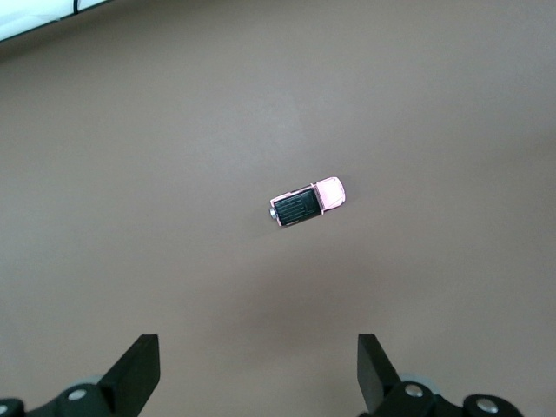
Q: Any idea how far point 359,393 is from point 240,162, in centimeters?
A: 48.5 centimeters
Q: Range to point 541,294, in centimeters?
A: 61.2 centimeters
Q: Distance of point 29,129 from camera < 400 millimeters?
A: No
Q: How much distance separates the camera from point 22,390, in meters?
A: 0.639 meters
